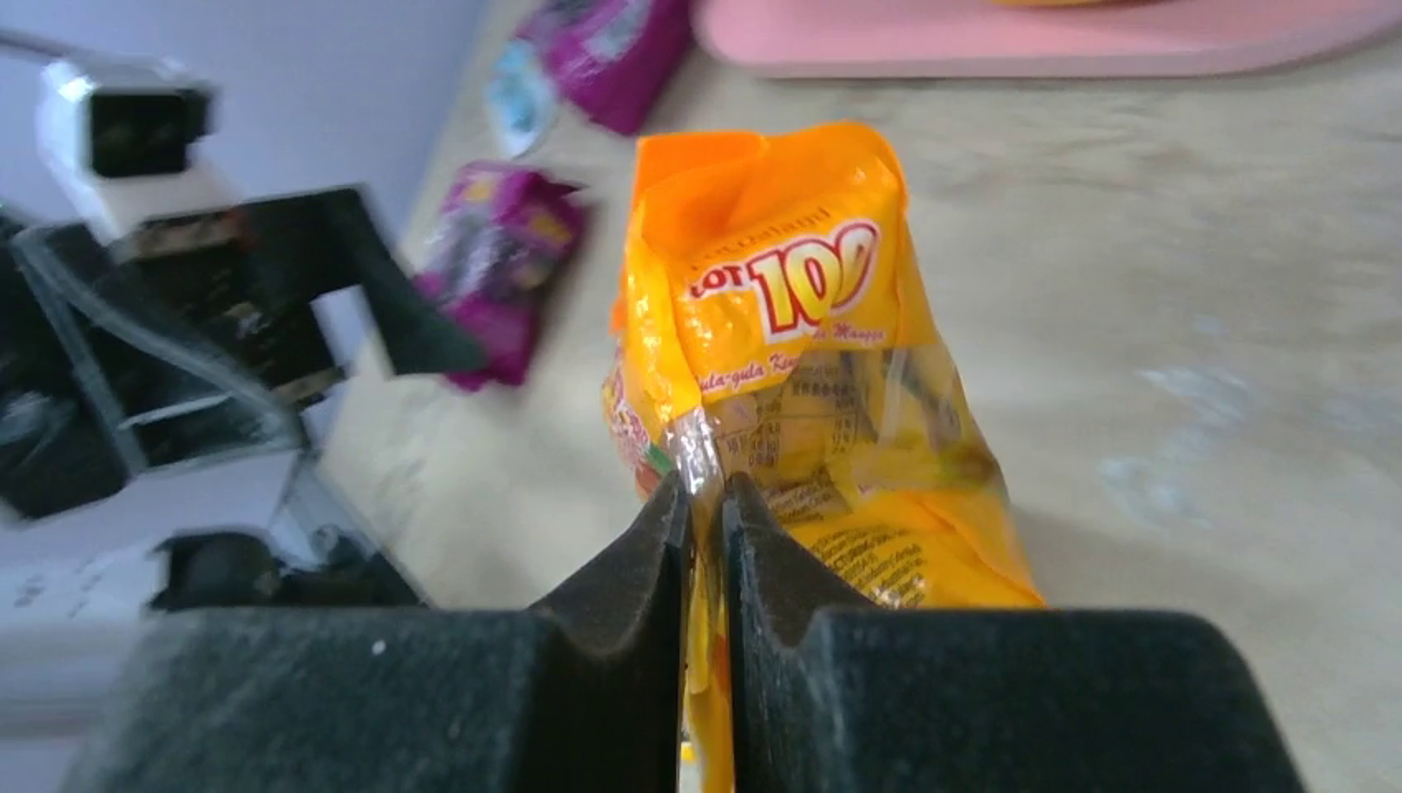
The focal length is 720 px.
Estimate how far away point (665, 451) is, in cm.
14.3
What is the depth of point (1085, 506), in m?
0.256
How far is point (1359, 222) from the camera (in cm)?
22.2
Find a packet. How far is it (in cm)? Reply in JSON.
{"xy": [781, 380], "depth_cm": 14.5}
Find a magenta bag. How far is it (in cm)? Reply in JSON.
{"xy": [610, 45], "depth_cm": 44.9}
